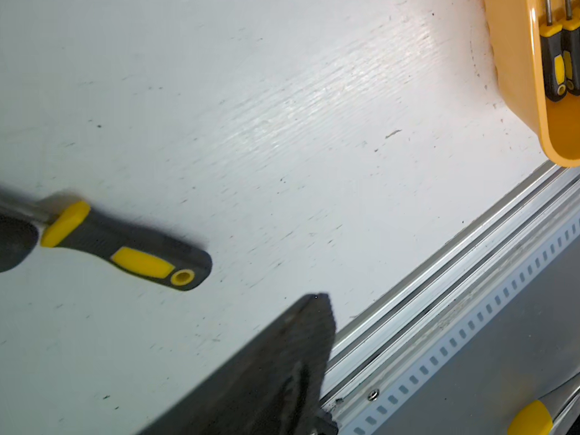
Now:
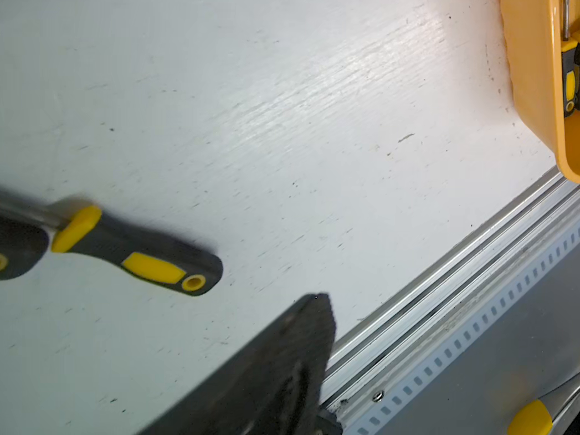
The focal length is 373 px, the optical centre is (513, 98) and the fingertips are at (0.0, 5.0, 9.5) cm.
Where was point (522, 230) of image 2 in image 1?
[515, 227]
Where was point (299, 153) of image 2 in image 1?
[286, 149]
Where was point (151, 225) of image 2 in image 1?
[140, 221]
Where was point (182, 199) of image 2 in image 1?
[170, 195]
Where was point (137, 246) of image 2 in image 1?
[126, 241]
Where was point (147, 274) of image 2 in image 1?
[136, 269]
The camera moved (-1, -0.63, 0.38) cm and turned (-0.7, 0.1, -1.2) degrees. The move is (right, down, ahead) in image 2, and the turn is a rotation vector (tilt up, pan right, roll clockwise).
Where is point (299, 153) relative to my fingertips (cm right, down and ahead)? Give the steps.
Match in image 1: (286, 149)
Lens distortion: small
Without the rotation = (286, 149) rotated by (0.7, -0.1, 1.2) degrees = (284, 140)
Shift in x = 284 - 299 = -15 px
Pixels from centre = 284 - 513 = -229 px
Depth = (focal length · move right - pixels from centre · move ahead) / shift = (373 · (-1) - (-229) · 0.38) / (-15) = (-373 - (-87.02)) / (-15) = -285.98 / (-15) = 19.1 cm
Right of the camera ≈ -11.0 cm
Down from the camera ≈ 2.6 cm
From the fingertips = (right, down, depth) - fingertips = (-11.0, 2.6, 19.1) - (0.0, 5.0, 9.5) = (-11.0, -2.4, 9.6) cm
Would the fingertips close on that exact spot? no
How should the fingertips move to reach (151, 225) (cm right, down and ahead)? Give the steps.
Match in image 1: (140, 221)
Lens distortion: small
Without the rotation = (140, 221) rotated by (0.7, -0.1, 1.2) degrees = (138, 208)
Shift in y = 208 - 225 = -17 px
Pixels from centre = 208 - 98 = 110 px
Depth = (focal length · move down - pixels from centre · move ahead) / shift = (373 · (-0.63) - 110 · 0.38) / (-17) = (-234.99 - 41.8) / (-17) = -276.79 / (-17) = 16.3 cm
Right of the camera ≈ -15.9 cm
Down from the camera ≈ 5.2 cm
From the fingertips = (right, down, depth) - fingertips = (-15.9, 5.2, 16.3) - (0.0, 5.0, 9.5) = (-15.9, 0.2, 6.8) cm
Would the fingertips close on that exact spot? no
